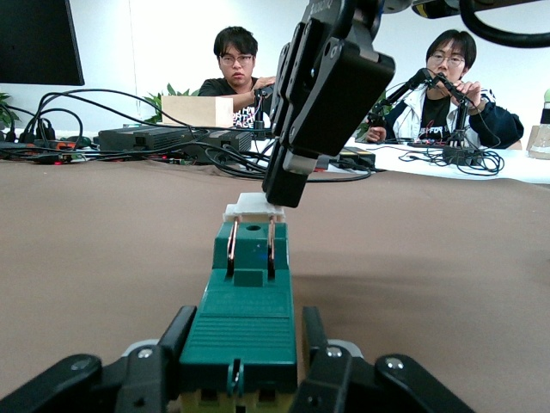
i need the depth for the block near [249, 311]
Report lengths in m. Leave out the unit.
0.146
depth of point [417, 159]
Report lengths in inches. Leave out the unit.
34.8
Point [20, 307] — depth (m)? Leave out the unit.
0.194
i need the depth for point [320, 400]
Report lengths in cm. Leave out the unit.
8.6
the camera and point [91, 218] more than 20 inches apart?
No.
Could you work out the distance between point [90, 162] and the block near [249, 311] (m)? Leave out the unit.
0.618
